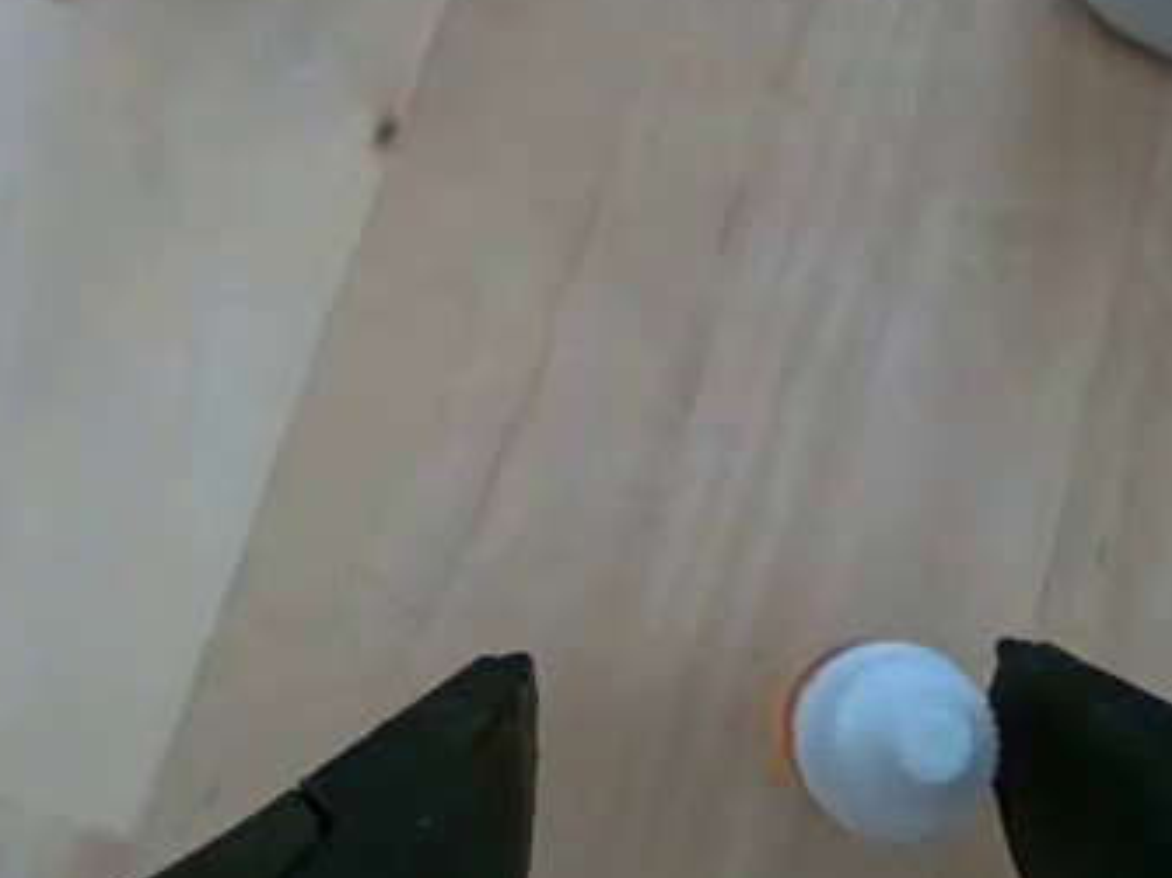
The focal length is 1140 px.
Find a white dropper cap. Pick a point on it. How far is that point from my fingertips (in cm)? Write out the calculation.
Where the fingertips would meet: pixel (755, 675), depth ≈ 11.0 cm
White dropper cap: pixel (893, 729), depth ≈ 9.7 cm
Ahead = object depth - fingertip depth = 9.7 - 11.0 = -1.3 cm
Right of the fingertips ≈ 1.1 cm
Down from the fingertips ≈ 0.2 cm
Total distance = √(ahead² + right² + down²) = √((-1.3)² + 1.1² + 0.2²) = 1.7 cm
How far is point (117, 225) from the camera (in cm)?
14.5
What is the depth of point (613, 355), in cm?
14.1
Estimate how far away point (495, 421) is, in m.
0.140
